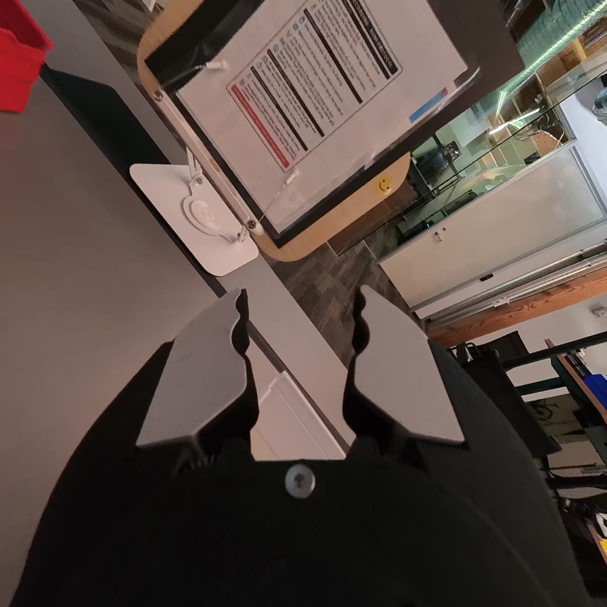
* **the grey table located at (82, 246) or point (85, 400) farther away:** grey table located at (82, 246)
* **the framed printed sheet located at (315, 85) or point (22, 265) farther away:** framed printed sheet located at (315, 85)
* **point (515, 21) or point (294, 369) farther away:** point (515, 21)
